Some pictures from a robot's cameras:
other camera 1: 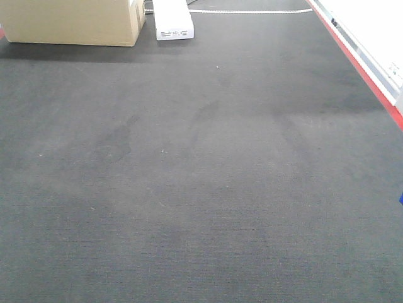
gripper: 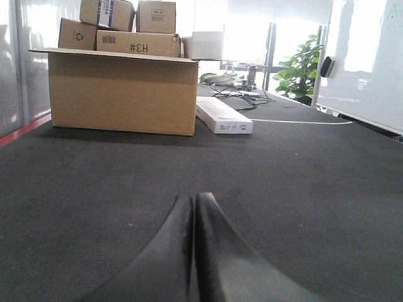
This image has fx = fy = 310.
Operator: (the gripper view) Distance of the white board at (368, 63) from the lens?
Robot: 1394mm.
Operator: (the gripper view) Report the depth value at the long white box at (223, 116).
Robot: 1123mm.
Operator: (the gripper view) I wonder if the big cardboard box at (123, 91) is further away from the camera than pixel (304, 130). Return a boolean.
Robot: False
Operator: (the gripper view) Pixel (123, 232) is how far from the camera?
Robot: 459mm.
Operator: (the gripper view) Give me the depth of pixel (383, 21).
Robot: 1306mm.
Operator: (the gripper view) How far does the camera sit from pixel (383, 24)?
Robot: 1305mm.
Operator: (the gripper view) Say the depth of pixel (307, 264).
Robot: 416mm.
